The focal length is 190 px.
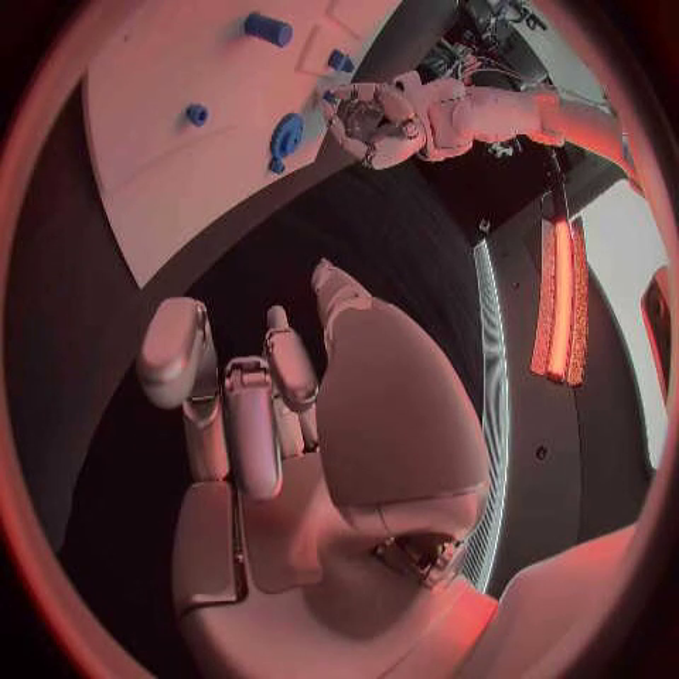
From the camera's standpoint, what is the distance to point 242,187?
0.221m

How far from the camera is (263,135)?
18.0cm

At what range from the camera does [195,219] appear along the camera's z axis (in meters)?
0.177

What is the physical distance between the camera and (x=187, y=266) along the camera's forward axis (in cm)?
22.2

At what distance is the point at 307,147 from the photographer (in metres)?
0.296

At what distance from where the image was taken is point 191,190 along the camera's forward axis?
0.143 meters

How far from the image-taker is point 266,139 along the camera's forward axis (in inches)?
7.47

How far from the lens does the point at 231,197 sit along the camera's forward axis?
0.213 m
